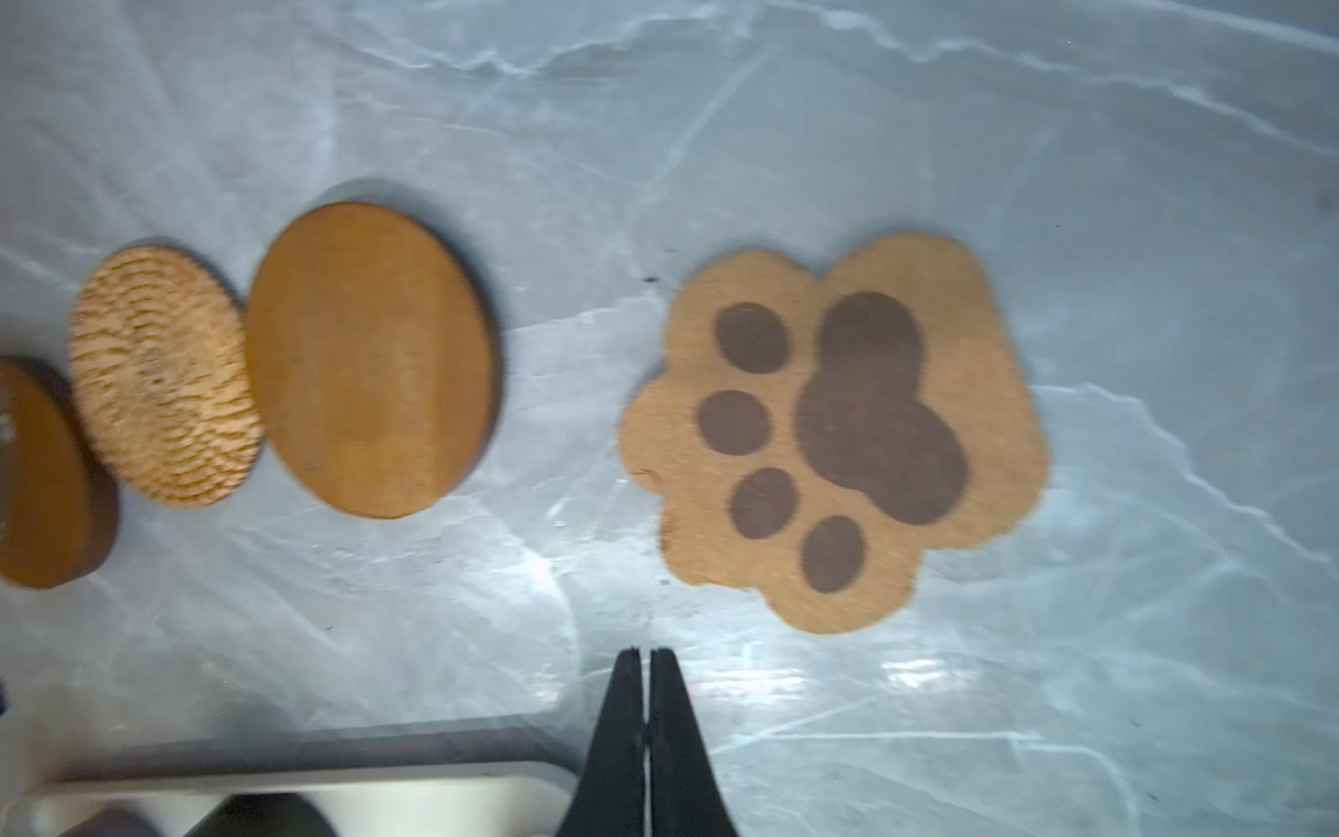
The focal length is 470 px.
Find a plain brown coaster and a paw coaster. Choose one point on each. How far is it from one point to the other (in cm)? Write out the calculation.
Plain brown coaster: at (369, 329), depth ≈ 17.3 cm
Paw coaster: at (834, 440), depth ≈ 14.8 cm
Difference across the image ≈ 16.6 cm
Depth difference = 17.3 − 14.8 = 2.5 cm
Total distance = √(difference across the image² + depth difference²) = √(16.6² + 2.5²) = 16.8 cm
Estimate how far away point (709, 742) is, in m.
0.18
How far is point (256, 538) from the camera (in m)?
0.21
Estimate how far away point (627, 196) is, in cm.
15.5
